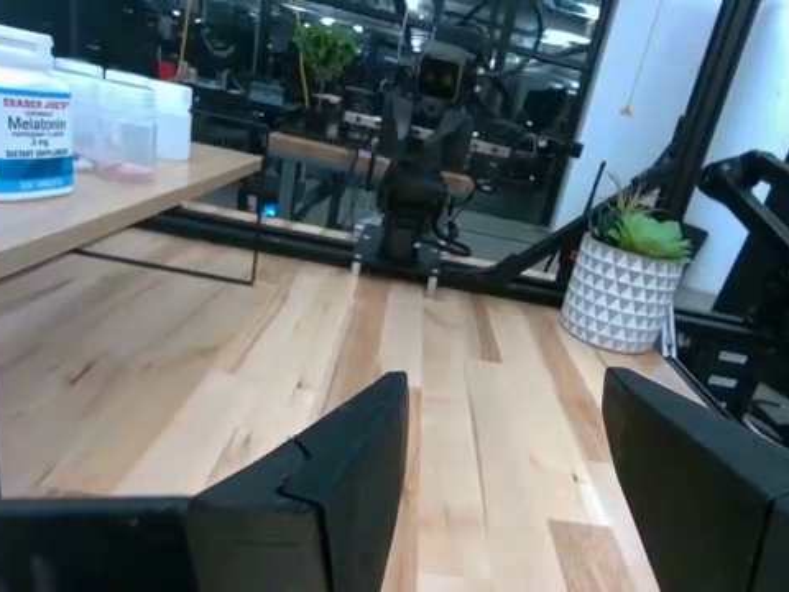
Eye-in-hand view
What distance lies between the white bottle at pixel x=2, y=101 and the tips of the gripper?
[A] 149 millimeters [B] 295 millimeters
[B] 295 millimeters
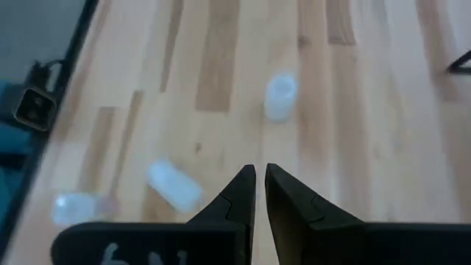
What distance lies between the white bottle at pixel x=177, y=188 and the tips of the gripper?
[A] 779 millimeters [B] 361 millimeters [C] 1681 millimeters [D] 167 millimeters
[D] 167 millimeters
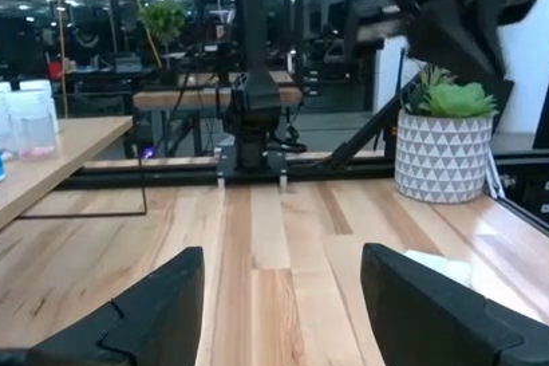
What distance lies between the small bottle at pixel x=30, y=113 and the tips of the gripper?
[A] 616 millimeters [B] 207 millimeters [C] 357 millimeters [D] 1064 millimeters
[C] 357 millimeters
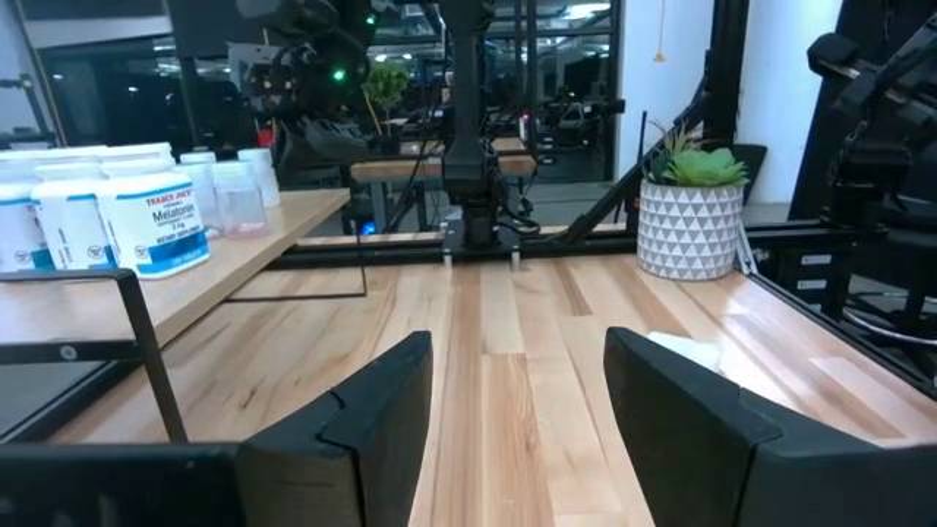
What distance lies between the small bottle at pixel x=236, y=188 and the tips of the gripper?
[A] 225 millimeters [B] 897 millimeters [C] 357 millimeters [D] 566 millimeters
[C] 357 millimeters
